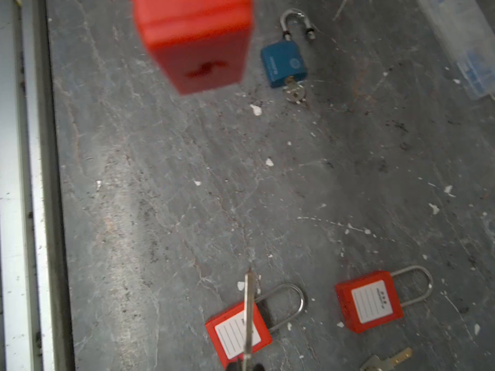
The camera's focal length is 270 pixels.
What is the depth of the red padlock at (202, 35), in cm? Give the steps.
Physical span ≈ 2.0 cm
Edge pixels: (140, 35), (250, 35)
Span in the image = 250 − 140 = 110 px
Distance = focal length × physical span ÷ span in the image = 270 × 2.0 ÷ 110 = 4.9 cm
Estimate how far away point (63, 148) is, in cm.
25.8
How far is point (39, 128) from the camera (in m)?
0.260
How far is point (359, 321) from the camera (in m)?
0.233
